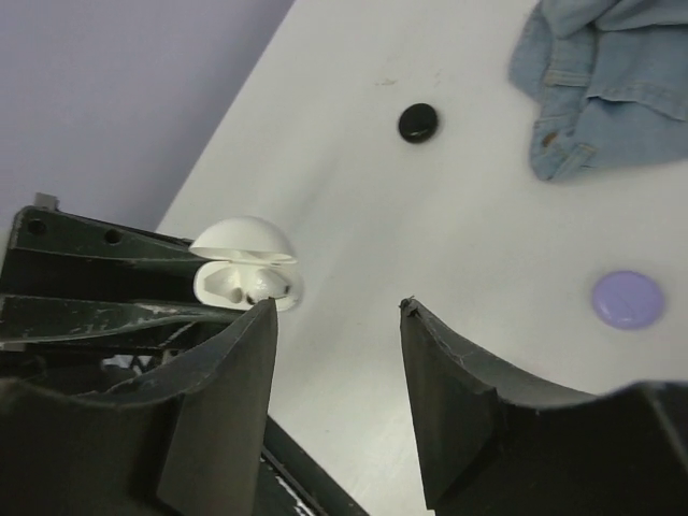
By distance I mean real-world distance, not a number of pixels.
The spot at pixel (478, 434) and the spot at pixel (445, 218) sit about 404 mm from each other.
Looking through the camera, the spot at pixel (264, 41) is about 740 mm away.
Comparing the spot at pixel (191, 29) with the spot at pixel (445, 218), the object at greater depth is the spot at pixel (191, 29).
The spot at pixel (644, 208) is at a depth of 367 mm.
